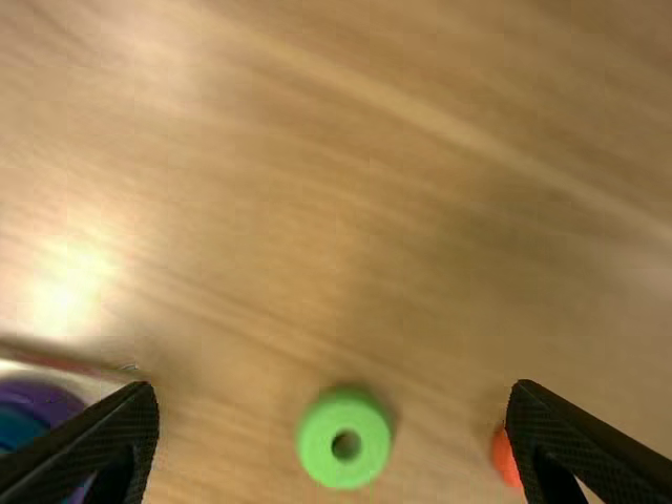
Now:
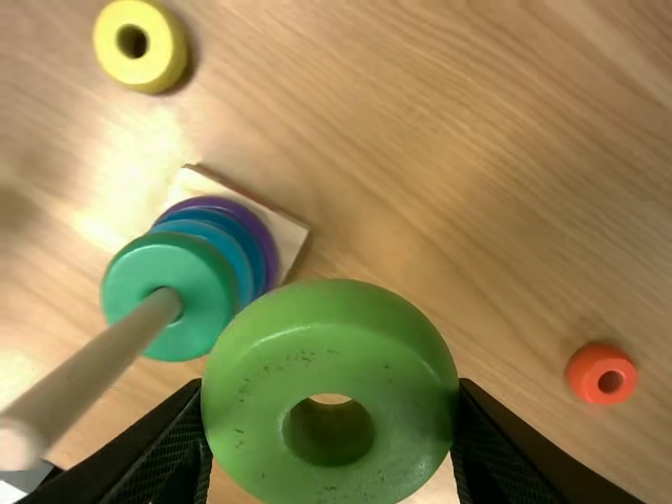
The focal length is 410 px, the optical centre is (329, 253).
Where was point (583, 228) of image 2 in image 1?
[453, 297]
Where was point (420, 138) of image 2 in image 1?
[245, 247]
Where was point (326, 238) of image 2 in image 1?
[168, 385]
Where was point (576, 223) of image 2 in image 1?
[444, 293]
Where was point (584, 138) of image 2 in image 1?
[420, 205]
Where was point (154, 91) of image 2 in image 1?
out of view
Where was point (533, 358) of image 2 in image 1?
[452, 455]
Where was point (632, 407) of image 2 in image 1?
hidden
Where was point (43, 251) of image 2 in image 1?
out of view
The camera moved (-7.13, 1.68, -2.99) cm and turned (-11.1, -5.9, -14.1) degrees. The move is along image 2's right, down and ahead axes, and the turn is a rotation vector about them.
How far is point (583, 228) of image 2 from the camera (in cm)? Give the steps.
Same point in image 1: (453, 297)
Lens distortion: small
Without the rotation = (453, 297) rotated by (11.1, 5.9, 14.1) degrees = (494, 253)
Shift in x = 494 - 583 = -89 px
Pixels from centre = 494 - 329 = 165 px
Depth = (focal length × move right - pixels from centre × move ahead) / shift = (410 × (-7.13) - 165 × (-2.99)) / (-89) = (-2923.3 - (-493.35)) / (-89) = -2429.95 / (-89) = 27.3 cm
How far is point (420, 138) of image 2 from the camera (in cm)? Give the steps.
Same point in image 1: (245, 247)
Lens distortion: small
Without the rotation = (245, 247) rotated by (11.1, 5.9, 14.1) degrees = (300, 152)
Shift in x = 300 - 420 = -120 px
Pixels from centre = 300 - 329 = -29 px
Depth = (focal length × move right - pixels from centre × move ahead) / shift = (410 × (-7.13) - (-29) × (-2.99)) / (-120) = (-2923.3 - 86.71) / (-120) = -3010.01 / (-120) = 25.1 cm
